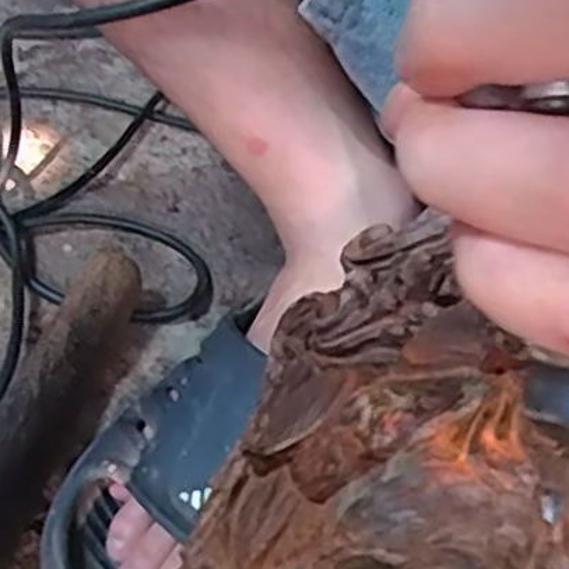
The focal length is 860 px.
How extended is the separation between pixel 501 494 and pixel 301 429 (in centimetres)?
5.5

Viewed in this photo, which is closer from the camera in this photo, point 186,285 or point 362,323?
point 362,323

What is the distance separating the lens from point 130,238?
510 millimetres

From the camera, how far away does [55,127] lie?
1.973 feet

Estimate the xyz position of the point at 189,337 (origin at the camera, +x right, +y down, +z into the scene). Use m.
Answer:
(-0.051, 0.028, 0.465)

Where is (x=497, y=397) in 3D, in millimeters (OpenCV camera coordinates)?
(43, 23, 185)

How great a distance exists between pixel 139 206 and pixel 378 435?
38.7 cm

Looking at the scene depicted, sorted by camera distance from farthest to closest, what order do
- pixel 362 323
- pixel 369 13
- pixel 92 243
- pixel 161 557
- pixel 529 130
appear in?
pixel 92 243 → pixel 161 557 → pixel 369 13 → pixel 362 323 → pixel 529 130

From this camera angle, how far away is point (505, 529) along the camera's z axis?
0.170 metres

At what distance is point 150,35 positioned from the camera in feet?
1.041

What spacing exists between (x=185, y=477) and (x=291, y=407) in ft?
0.424

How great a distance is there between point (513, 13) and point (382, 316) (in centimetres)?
14.4

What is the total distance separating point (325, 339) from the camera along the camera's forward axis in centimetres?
25.5

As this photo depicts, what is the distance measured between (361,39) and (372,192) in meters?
0.071

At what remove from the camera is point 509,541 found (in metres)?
0.170

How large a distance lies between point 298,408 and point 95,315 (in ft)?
0.693

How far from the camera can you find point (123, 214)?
0.530m

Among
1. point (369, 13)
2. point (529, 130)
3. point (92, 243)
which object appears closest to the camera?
point (529, 130)

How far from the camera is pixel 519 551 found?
17.0 cm

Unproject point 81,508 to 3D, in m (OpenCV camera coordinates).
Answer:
(-0.082, 0.090, 0.355)

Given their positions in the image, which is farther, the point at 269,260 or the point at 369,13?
the point at 269,260

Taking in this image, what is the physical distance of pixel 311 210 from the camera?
1.182 ft
